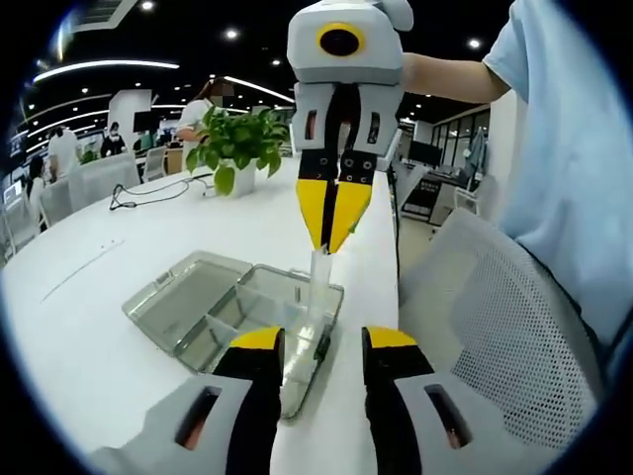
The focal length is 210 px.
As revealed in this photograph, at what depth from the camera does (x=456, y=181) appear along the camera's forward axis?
2398mm

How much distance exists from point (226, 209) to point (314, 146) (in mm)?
483

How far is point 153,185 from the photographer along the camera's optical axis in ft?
2.389

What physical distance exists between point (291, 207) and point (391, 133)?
0.499 m

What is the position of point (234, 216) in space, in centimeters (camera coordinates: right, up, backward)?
(-22.2, 5.1, -49.9)

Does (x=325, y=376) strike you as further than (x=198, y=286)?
No

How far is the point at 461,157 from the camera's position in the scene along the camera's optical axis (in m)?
3.758

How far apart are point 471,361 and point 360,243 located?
0.321 meters

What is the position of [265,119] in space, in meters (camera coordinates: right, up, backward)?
(-0.181, 0.377, -0.580)

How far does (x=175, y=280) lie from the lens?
8.94 inches

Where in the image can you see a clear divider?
[318, 282]

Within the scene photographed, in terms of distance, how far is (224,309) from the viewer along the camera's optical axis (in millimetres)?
196

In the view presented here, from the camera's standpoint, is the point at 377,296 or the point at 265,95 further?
the point at 265,95

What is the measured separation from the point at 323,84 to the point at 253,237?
0.337 meters

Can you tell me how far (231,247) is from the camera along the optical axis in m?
0.366

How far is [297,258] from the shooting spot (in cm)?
36.1

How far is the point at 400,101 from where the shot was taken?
0.116 m
